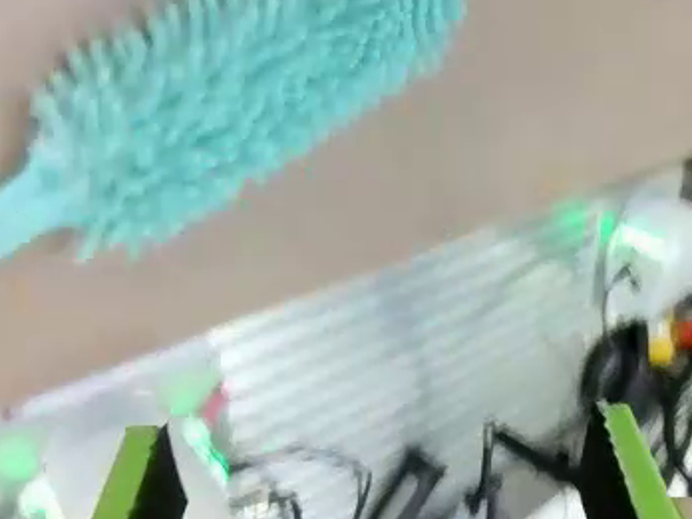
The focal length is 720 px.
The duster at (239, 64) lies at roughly 38.2 centimetres from the camera.
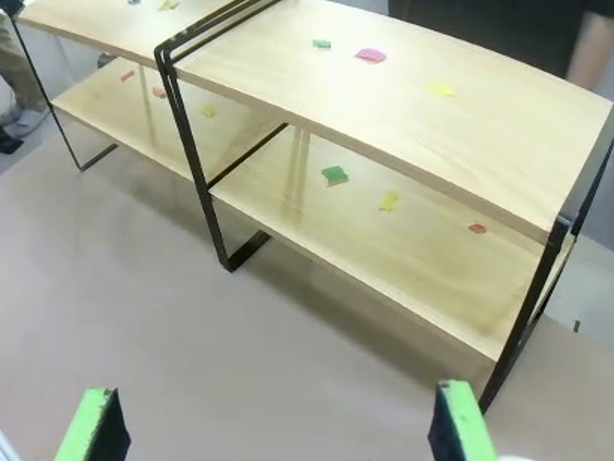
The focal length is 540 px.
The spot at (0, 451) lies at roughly 72.8 centimetres from the camera.
